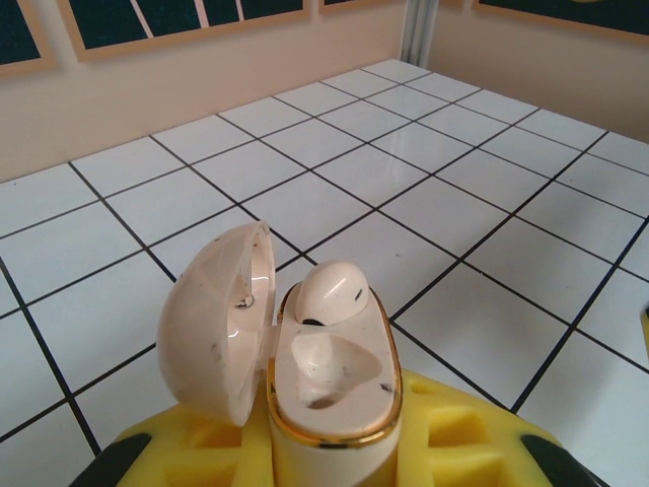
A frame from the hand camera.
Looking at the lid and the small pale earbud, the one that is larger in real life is the lid.
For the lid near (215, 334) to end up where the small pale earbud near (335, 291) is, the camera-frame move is 2 centimeters right, 1 centimeter up and 2 centimeters forward.
